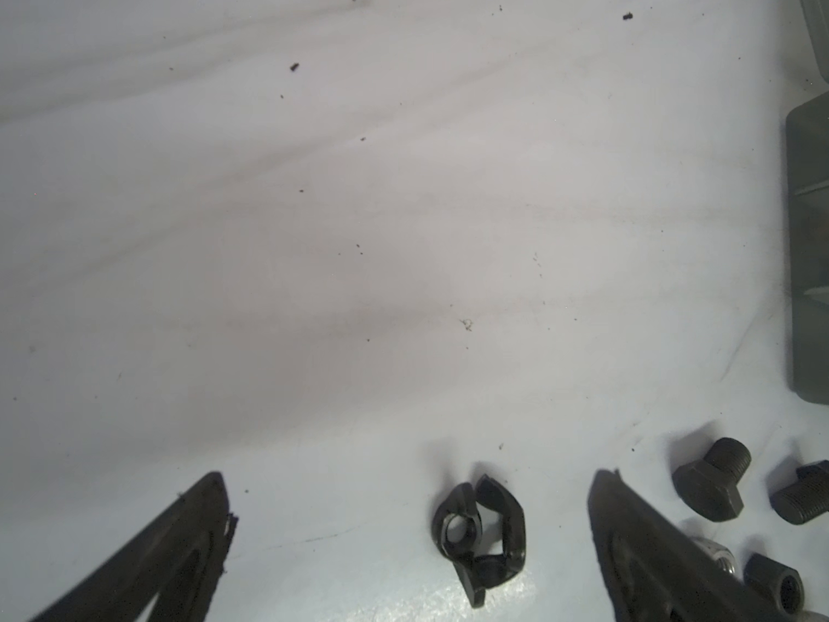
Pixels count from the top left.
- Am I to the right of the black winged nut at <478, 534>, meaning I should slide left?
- nope
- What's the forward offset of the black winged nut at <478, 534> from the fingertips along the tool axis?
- 27 millimetres ahead.
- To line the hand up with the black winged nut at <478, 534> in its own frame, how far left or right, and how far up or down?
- The gripper should go 27 millimetres right and 61 millimetres down.
